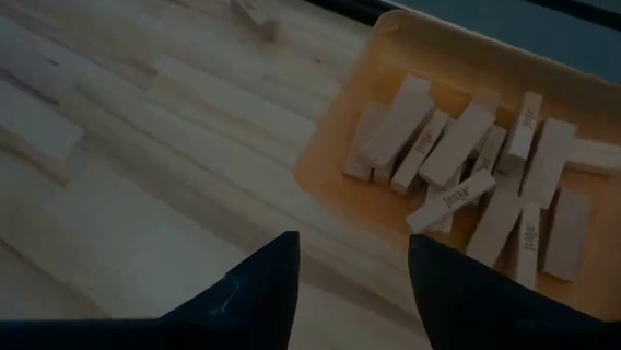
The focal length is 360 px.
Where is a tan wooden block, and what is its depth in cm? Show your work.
Location: (555, 144)
Endpoints: (535, 201), (563, 121)
Size in pixels = sqrt((563 - 535)^2 + (201 - 121)^2) = 85 px
True size: about 7.4 cm
Depth = focal length * true size / size in pixels = 360 * 7.4 / 85 = 31.3 cm
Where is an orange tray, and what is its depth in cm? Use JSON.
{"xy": [420, 46], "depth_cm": 34.0}
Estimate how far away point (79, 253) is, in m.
0.343
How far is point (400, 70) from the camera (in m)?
0.367
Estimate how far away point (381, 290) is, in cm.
30.7
